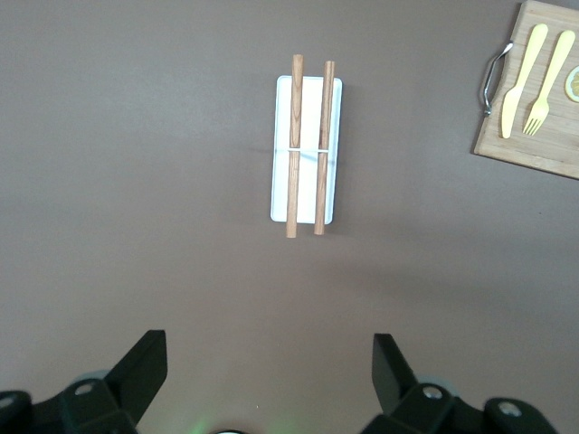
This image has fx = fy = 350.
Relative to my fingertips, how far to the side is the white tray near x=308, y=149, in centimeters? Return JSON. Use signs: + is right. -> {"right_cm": 3.2}
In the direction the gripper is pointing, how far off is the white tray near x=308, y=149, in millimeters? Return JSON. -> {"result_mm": 361}
